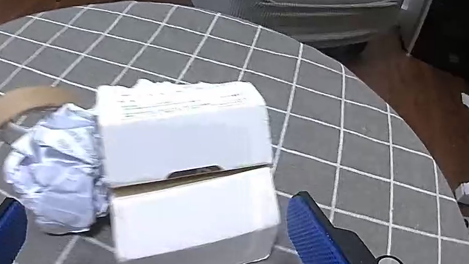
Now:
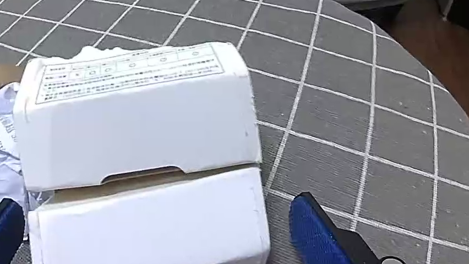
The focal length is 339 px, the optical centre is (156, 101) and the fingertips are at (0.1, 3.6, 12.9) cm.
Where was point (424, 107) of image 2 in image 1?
[384, 130]
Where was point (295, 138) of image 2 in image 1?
[285, 153]
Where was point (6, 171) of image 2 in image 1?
[77, 173]
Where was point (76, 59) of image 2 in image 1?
[138, 88]
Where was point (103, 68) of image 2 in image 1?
[162, 96]
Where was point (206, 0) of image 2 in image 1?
[209, 43]
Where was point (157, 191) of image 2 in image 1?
[203, 183]
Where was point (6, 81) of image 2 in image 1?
[62, 102]
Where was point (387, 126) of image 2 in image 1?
[355, 145]
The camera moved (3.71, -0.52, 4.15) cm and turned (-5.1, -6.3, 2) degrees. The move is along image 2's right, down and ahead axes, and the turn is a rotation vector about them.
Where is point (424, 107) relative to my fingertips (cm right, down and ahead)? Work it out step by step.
Match in image 1: (384, 130)
Lens distortion: too large to triangulate
Depth ≈ 14.2 cm
Right of the camera ≈ 14.6 cm
Down from the camera ≈ 0.3 cm
Offset = (right, down, depth) - fingertips = (14.6, 0.3, 14.2) - (0.1, 3.6, 12.9) = (14.5, -3.3, 1.3) cm
If I closed now, would that point be between the fingertips? no
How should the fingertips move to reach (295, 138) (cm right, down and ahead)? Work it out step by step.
Match in image 1: (285, 153)
Lens distortion: small
Corrected for the turn = (285, 153) rotated by (5.1, 6.3, -2) degrees = (330, 119)
Shift in x = 330 - 295 = 35 px
Pixels from centre = 330 - 156 = 174 px
Depth = (focal length * move right - pixels from centre * move ahead) / shift = (339 * 3.71 - 174 * 4.15) / 35 = (1257.69 - 722.1) / 35 = 535.59 / 35 = 15.3 cm
Right of the camera ≈ 6.8 cm
Down from the camera ≈ 1.8 cm
Offset = (right, down, depth) - fingertips = (6.8, 1.8, 15.3) - (0.1, 3.6, 12.9) = (6.7, -1.8, 2.4) cm
If I closed now, would that point be between the fingertips? no
